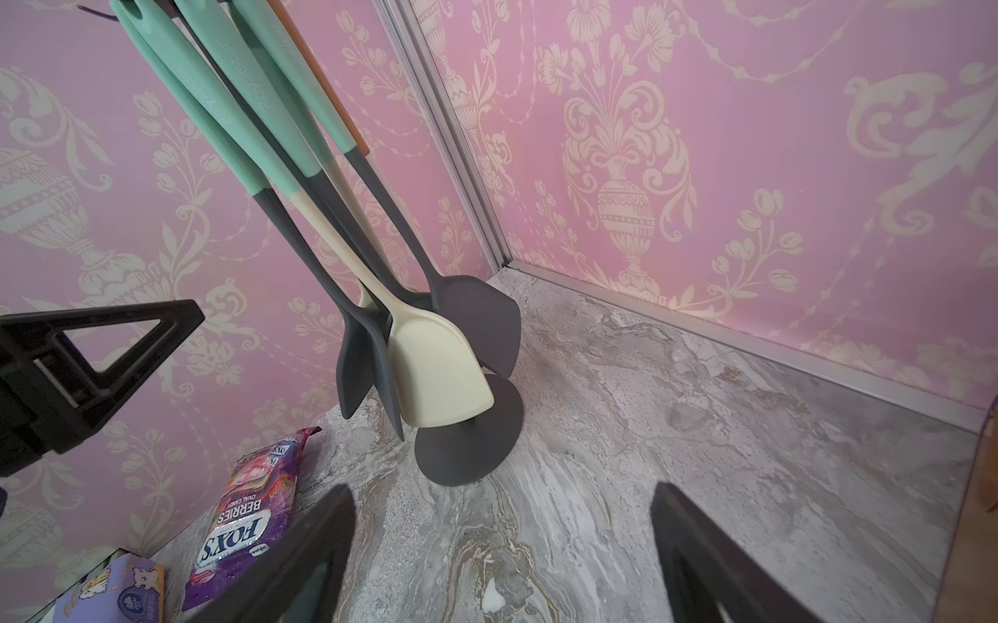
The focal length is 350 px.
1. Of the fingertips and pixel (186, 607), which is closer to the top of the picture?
the fingertips
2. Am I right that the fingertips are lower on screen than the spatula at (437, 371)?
yes
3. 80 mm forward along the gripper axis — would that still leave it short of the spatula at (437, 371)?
yes
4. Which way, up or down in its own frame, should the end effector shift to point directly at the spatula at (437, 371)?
down
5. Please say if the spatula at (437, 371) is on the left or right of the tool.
left
